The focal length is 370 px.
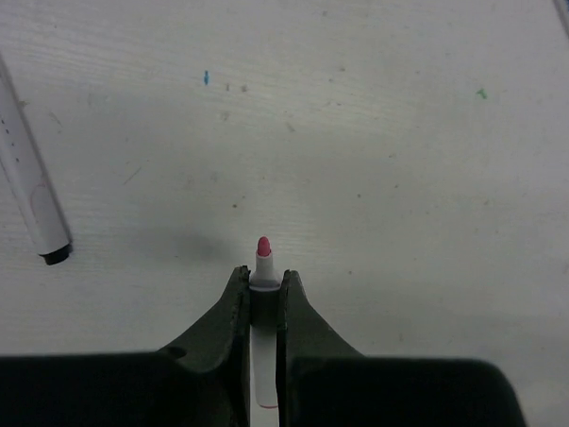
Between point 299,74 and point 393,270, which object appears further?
point 393,270

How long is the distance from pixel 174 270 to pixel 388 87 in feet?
0.495

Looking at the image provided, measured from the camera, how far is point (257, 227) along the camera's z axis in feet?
0.654

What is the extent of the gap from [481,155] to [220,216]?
164mm

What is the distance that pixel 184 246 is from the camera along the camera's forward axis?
192 millimetres

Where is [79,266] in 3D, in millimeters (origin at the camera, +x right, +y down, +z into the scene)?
(-100, 26, 181)

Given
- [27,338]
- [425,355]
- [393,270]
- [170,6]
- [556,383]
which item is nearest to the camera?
[170,6]

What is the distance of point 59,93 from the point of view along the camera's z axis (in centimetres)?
16.1

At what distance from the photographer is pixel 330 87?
190 millimetres

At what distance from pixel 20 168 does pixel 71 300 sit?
68mm

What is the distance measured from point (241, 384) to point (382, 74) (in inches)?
6.62

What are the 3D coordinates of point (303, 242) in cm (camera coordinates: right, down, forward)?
(1.1, 1.6, 20.9)

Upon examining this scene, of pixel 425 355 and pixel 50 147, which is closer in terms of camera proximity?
pixel 50 147

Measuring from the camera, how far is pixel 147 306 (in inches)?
7.68

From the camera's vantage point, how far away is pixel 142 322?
0.197 metres

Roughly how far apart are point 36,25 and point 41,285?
0.116 metres

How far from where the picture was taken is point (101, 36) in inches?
6.28

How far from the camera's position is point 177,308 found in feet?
0.655

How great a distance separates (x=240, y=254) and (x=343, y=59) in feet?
0.381

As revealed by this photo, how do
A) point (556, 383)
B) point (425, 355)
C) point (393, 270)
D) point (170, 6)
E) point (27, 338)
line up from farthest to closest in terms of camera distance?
point (556, 383) → point (425, 355) → point (393, 270) → point (27, 338) → point (170, 6)

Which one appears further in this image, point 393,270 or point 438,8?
point 393,270

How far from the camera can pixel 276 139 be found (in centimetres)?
19.0

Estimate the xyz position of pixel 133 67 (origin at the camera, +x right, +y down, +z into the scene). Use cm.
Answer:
(-6.8, -6.5, 16.6)
